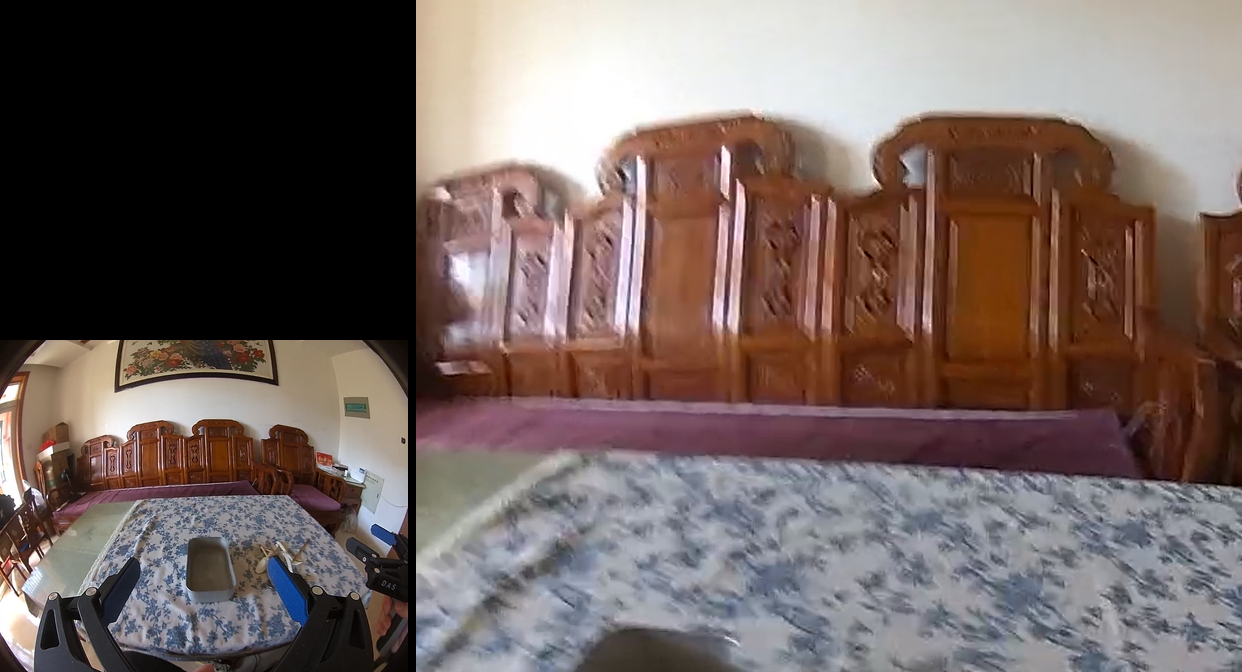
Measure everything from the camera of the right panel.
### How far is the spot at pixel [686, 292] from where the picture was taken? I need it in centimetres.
Around 169.9 cm.

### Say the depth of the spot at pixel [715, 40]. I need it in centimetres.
Estimated at 168.3 cm.

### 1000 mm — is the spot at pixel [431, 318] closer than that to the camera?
No.

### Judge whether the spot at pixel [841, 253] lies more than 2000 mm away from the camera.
No.

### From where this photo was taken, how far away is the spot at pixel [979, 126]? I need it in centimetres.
It's roughly 151.9 cm from the lens.

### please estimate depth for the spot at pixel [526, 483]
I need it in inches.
Maybe 36.4 in.

